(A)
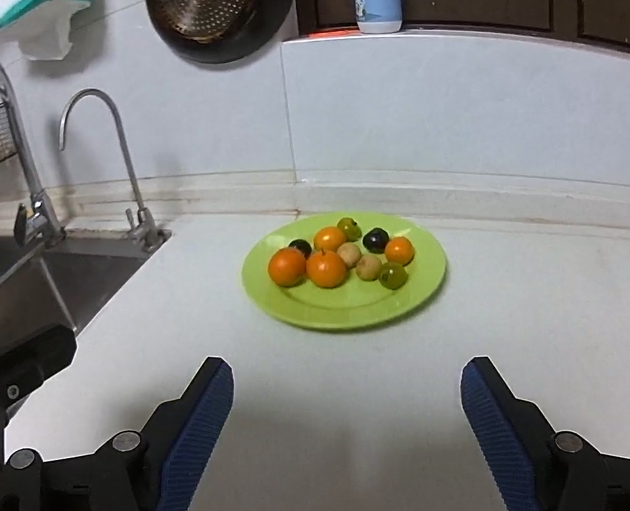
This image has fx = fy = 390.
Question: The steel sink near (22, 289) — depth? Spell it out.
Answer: Fifty-two centimetres.

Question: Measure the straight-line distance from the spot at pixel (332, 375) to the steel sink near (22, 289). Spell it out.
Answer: Fifty-four centimetres.

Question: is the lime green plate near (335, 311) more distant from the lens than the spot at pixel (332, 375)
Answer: Yes.

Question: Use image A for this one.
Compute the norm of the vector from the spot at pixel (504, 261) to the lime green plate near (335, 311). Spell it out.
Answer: Twenty-one centimetres.

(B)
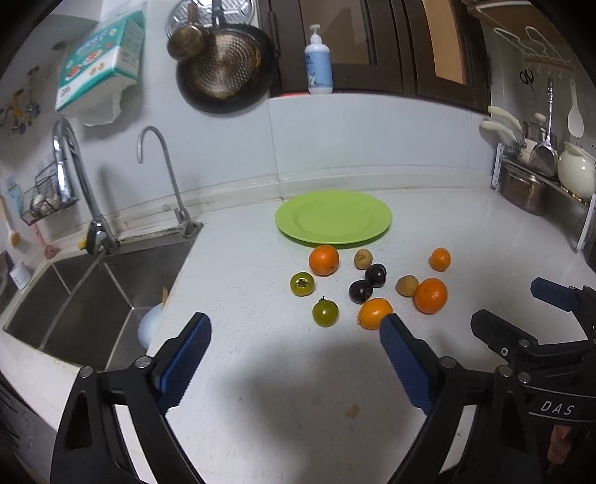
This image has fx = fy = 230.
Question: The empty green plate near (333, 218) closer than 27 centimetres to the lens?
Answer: No.

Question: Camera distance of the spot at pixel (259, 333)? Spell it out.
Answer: Twenty-four centimetres.

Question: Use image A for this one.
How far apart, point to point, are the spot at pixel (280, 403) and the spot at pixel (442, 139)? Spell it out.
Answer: Thirty-eight centimetres.

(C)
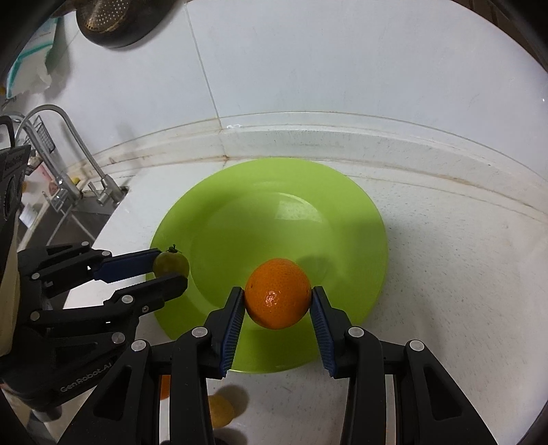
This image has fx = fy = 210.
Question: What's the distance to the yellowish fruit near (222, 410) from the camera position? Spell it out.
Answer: Ten centimetres.

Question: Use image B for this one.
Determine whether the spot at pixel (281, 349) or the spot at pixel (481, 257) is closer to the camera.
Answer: The spot at pixel (281, 349).

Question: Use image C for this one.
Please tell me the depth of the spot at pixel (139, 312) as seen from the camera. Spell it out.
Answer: Nine centimetres.

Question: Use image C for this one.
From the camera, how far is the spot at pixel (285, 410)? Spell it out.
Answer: Eleven centimetres.

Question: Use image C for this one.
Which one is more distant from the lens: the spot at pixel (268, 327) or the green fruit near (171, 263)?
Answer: The green fruit near (171, 263).

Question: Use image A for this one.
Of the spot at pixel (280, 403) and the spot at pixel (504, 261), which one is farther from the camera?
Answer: The spot at pixel (504, 261).

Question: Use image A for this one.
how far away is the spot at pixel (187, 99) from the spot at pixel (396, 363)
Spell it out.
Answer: Forty-seven centimetres.

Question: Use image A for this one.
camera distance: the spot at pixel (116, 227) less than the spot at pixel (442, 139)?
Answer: No.

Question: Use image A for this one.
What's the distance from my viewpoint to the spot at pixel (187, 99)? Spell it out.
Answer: Fifty-four centimetres.

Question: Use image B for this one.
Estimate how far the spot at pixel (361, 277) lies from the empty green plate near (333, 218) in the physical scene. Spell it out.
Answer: Seventeen centimetres.

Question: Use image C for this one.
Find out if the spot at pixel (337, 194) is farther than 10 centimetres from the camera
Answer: Yes.

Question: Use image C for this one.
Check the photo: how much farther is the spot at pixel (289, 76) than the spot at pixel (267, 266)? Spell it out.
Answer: Seven centimetres.

